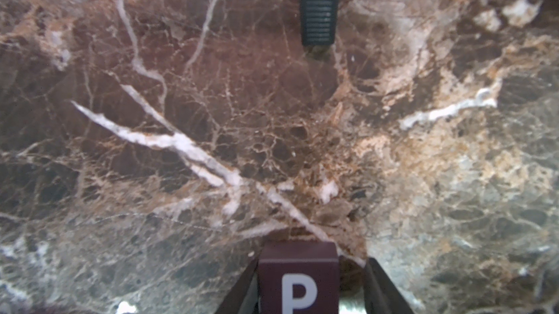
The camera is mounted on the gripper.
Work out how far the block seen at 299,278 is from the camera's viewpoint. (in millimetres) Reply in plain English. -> Its depth is about 83 millimetres.
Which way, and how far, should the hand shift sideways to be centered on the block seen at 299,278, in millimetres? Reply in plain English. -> Probably 5 millimetres to the left.
